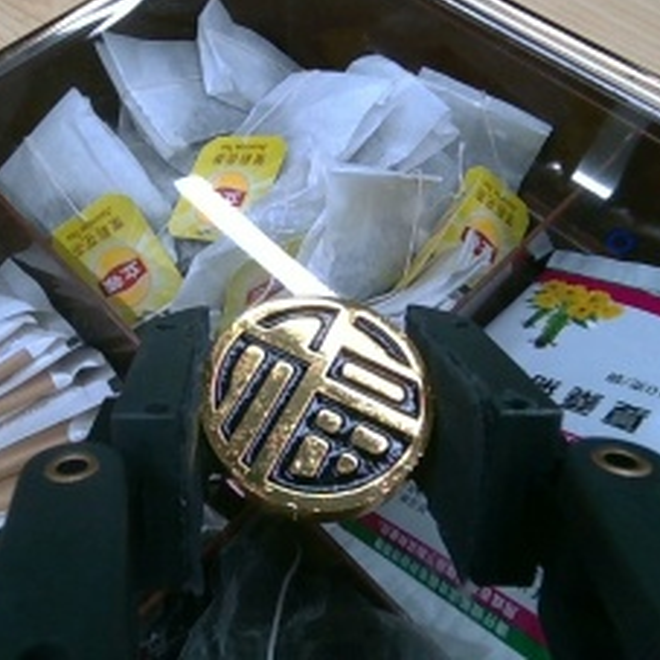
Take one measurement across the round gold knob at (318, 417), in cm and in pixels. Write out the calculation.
Actual span ~ 3.1 cm
Edge pixels: (318, 298), (318, 516)
Span in pixels = 516 - 298 = 218 px
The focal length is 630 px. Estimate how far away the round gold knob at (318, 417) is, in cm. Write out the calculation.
Depth = focal length * actual span / span in pixels = 630 * 3.1 / 218 = 9.0 cm
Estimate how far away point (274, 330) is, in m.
0.091
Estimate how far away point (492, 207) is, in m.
0.176
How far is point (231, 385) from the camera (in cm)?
8.7
